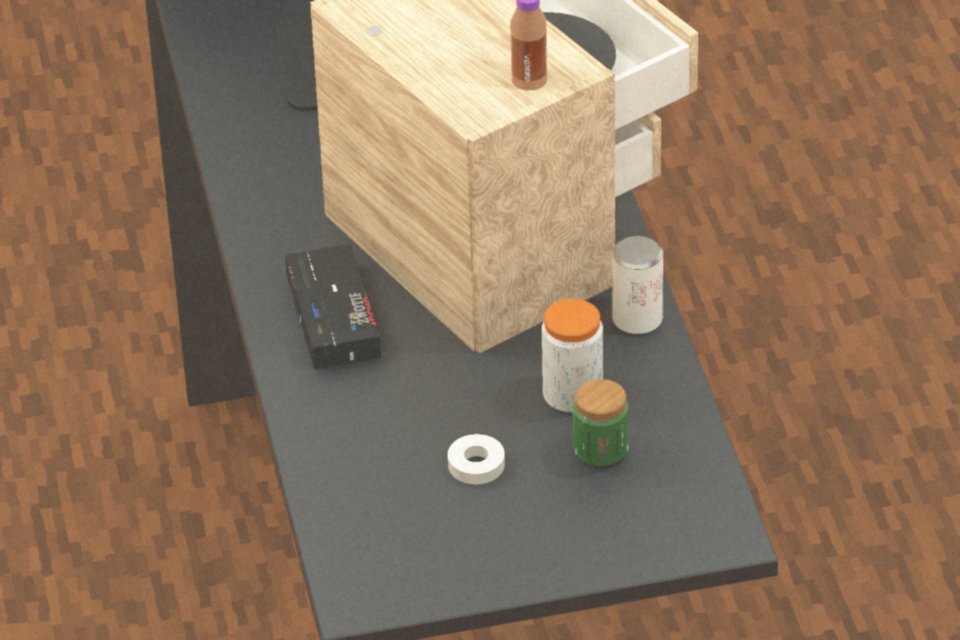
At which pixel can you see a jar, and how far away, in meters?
[600, 422], 4.670 meters

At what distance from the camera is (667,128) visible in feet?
21.822

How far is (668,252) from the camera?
639.7cm

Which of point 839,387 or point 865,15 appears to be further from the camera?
point 865,15

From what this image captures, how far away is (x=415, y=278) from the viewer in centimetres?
495.1

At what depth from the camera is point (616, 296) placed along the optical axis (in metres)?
4.882

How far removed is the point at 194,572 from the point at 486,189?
134.5 cm

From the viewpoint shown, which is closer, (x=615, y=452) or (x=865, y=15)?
(x=615, y=452)

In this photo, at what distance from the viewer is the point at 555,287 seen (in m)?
4.911

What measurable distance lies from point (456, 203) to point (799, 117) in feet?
6.620

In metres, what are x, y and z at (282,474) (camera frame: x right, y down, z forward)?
(-0.252, 0.197, 4.727)

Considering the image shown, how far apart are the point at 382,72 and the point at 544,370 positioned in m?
0.438

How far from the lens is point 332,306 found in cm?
490.8

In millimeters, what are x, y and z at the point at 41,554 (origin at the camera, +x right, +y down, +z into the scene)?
(-698, 373, 5886)

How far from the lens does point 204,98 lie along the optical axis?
17.422 feet

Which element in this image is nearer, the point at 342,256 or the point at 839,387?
the point at 342,256

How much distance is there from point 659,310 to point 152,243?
5.750ft

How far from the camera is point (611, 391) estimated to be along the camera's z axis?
184.53 inches
